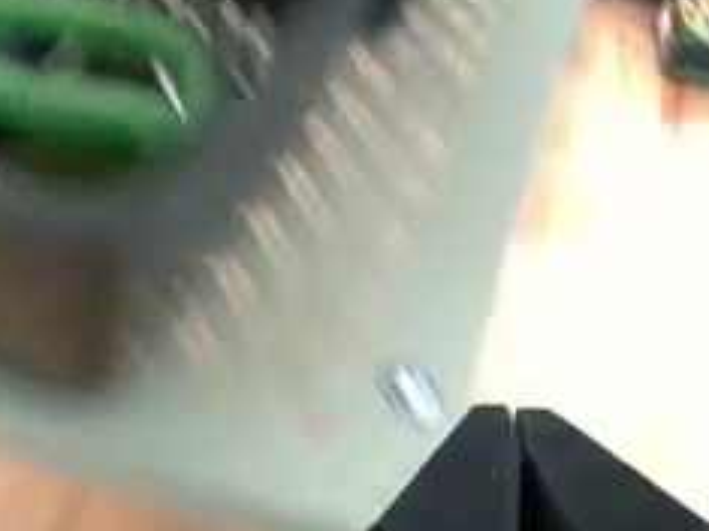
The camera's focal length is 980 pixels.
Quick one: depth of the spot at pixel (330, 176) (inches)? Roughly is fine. Approximately 8 in
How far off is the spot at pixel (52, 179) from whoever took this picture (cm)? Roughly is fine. Approximately 19 cm
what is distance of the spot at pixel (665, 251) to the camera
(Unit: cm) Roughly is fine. Approximately 43 cm
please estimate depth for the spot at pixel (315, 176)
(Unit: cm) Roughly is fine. Approximately 20 cm
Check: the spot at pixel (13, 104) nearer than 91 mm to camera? No
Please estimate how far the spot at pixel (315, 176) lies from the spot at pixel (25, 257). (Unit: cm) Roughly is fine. Approximately 8 cm
